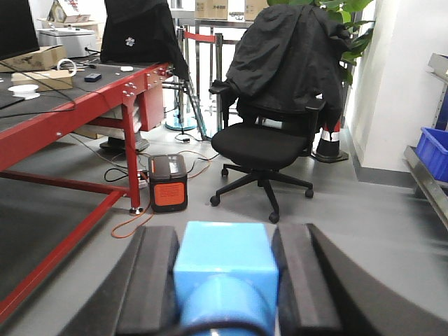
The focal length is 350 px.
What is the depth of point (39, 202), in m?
2.120
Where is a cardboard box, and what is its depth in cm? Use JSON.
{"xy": [44, 59], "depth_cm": 171.2}
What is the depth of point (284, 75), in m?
2.057
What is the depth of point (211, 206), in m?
2.100
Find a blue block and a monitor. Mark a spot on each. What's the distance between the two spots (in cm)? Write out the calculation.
Blue block: at (225, 262), depth ~ 9.2 cm
Monitor: at (17, 31), depth ~ 136.3 cm
Gap across the image ~ 94.4 cm
Depth gap = 136.3 - 9.2 = 127.1 cm
Straight-line distance = sqrt(gap across the image**2 + depth gap**2) = sqrt(94.4**2 + 127.1**2) = 158.3 cm
